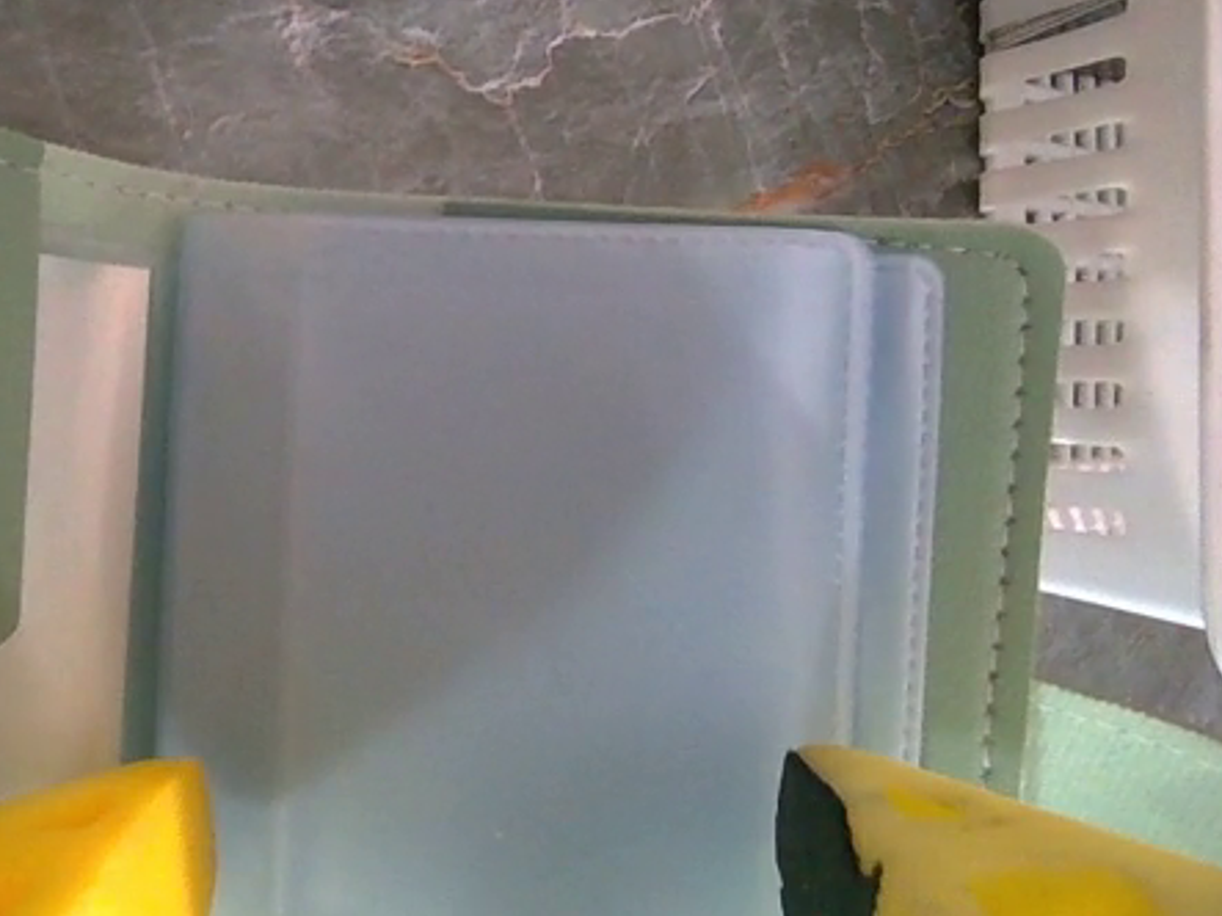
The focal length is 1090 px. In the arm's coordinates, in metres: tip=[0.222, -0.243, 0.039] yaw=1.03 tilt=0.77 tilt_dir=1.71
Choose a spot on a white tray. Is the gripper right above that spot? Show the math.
White tray: at (1113, 155)
Where the gripper would land: (459, 791)
Error right in the image ≈ 0.116 m
Error up in the image ≈ 0.071 m
Image right, in the arm's axes = (cos(yaw), sin(yaw)) = (cos(1.03), sin(1.03)) = (0.515, 0.857)
Image up, in the arm's axes = (-sin(yaw), cos(yaw)) = (-0.857, 0.515)
Move = error right · image right + error up · image up = 0.116 · (0.515, 0.857) + 0.071 · (-0.857, 0.515) = (-0.001, 0.136) m
Target = tip + move = (0.222, -0.243) + (-0.001, 0.136) = (0.221, -0.107) m
Length of the move = √((-0.001)² + 0.136²) = 0.136 m
Lined up (within 0.02 m)? 0.136 ≥ 0.02, so no
